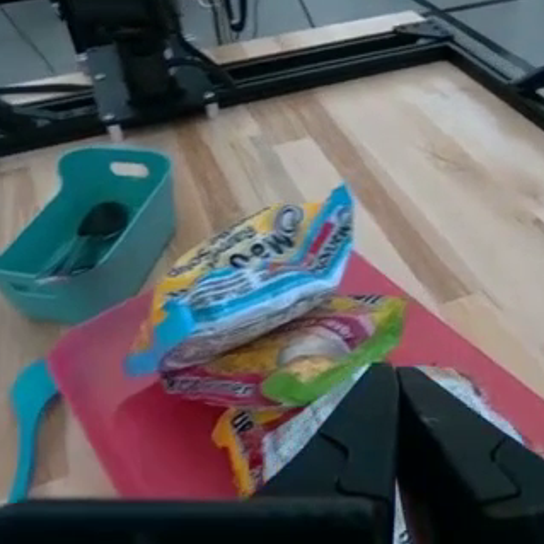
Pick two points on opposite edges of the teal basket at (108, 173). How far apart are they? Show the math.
Physical span ~ 16.4 cm
Opposite edges: (16, 308), (165, 157)
Span in pixels = sqrt((165 - 16)**2 + (308 - 157)**2) = 212 px
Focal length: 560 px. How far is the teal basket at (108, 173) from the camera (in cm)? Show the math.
Distance from the camera = focal length * physical span / span in pixels = 560 * 16.4 / 212 = 43.3 cm
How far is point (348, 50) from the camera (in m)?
0.712
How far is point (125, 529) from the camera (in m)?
0.034
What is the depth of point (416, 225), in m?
0.479
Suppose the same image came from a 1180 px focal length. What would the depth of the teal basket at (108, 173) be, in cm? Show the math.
Distance from the camera = focal length * physical span / span in pixels = 1180 * 16.4 / 212 = 91.3 cm
